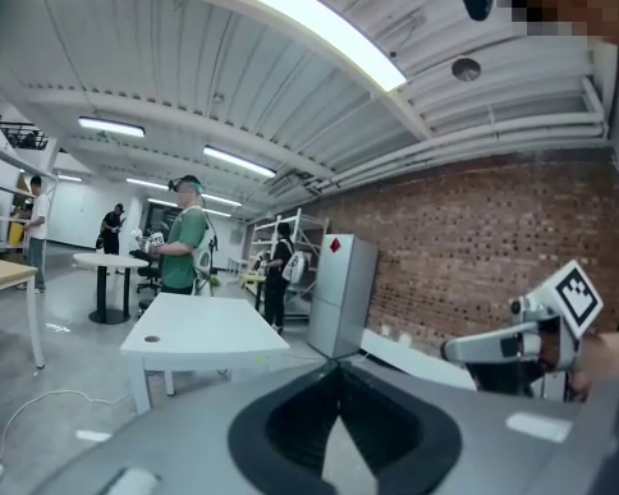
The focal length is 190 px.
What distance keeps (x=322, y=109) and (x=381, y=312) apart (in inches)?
93.52

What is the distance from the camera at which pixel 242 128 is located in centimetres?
248.7

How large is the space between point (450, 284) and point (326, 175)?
8.056 feet

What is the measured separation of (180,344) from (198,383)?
994mm

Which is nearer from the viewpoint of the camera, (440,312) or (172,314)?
(172,314)

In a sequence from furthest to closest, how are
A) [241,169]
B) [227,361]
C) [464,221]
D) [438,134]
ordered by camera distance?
[241,169] → [438,134] → [464,221] → [227,361]

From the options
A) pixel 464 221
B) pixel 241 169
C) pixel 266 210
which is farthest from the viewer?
pixel 266 210

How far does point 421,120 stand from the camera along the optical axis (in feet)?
5.171

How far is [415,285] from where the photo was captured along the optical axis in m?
1.766

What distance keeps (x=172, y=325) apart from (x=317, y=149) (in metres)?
2.729

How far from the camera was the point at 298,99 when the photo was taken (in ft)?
5.983

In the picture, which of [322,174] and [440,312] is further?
[322,174]

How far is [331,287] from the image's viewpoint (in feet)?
6.773

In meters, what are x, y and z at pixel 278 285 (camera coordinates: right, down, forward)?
(-0.387, 0.462, 2.315)

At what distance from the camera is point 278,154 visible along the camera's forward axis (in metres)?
2.764

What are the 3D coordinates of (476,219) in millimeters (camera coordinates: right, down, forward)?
(1481, -297, 1362)

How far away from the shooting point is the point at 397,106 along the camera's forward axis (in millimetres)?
1381

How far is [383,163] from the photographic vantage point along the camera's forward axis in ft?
6.718

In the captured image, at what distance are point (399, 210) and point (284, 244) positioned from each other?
142.8cm

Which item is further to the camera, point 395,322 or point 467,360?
point 395,322

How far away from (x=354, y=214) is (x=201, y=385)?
2670 mm

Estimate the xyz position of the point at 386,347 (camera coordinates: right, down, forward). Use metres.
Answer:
(0.845, 1.105, 1.840)

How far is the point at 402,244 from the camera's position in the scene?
2007 millimetres
